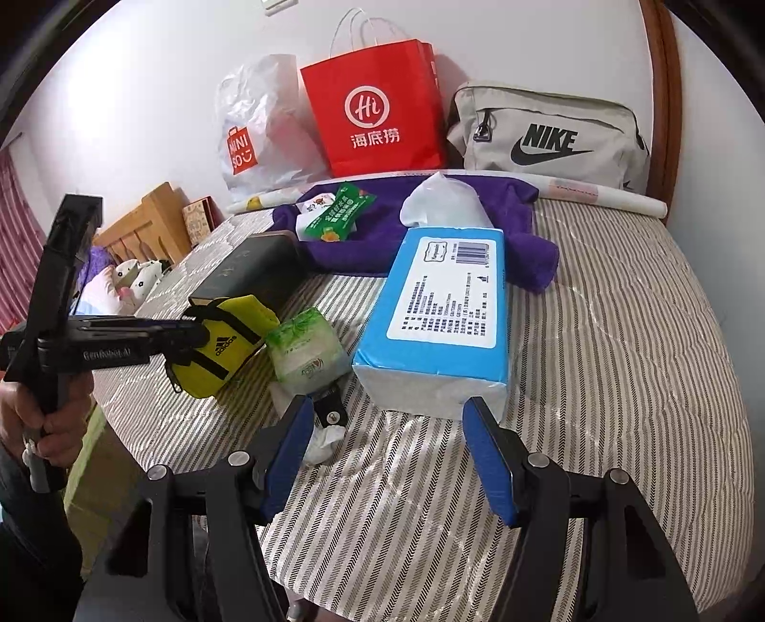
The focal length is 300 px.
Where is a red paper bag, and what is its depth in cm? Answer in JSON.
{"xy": [373, 98], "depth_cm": 41.0}
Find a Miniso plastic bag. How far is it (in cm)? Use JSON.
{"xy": [267, 152], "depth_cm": 47.8}
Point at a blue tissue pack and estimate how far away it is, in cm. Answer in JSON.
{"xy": [431, 348], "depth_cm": 16.4}
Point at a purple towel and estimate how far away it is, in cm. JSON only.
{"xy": [367, 253], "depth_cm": 30.3}
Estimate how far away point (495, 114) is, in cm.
37.1
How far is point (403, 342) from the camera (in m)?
0.171
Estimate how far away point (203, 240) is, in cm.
55.3
